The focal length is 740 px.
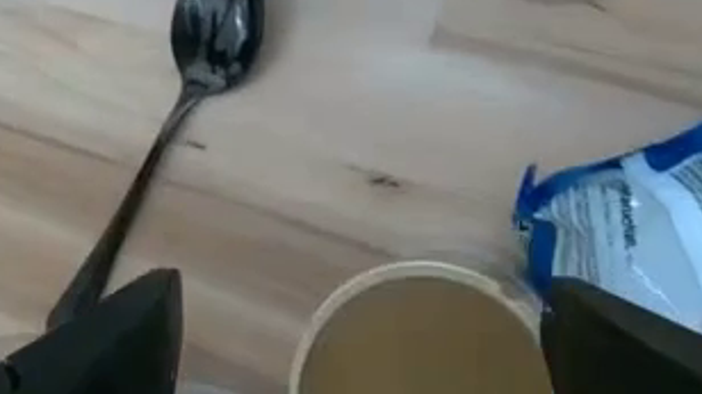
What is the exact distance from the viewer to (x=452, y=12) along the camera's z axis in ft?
0.875

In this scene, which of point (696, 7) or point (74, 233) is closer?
point (696, 7)

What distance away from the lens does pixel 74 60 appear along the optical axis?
299mm

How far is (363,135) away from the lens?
0.273 m

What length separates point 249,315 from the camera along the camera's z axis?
28.2cm

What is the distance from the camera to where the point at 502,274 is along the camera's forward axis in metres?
0.262

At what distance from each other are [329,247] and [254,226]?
0.100 ft

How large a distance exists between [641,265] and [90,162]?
0.208 m

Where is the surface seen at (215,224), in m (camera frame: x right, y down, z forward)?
(-0.053, 0.011, 0.285)

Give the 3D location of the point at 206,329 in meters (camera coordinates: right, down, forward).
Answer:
(-0.056, 0.051, 0.285)

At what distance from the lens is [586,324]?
93 millimetres

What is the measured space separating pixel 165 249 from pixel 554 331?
0.212 metres

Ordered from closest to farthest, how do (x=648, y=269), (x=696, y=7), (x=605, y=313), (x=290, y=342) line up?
(x=605, y=313) → (x=648, y=269) → (x=696, y=7) → (x=290, y=342)

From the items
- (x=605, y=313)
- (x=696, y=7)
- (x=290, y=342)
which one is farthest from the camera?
(x=290, y=342)

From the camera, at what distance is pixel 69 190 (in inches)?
11.75

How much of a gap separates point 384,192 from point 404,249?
0.071 ft

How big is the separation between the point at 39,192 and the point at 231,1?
0.118 m

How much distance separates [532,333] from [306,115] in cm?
14.9

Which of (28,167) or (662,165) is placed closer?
(662,165)

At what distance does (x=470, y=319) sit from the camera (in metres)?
0.155

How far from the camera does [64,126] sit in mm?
299

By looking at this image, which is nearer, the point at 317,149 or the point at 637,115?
the point at 637,115

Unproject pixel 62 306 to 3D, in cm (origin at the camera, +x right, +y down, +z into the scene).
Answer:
(-11.9, 4.5, 29.7)
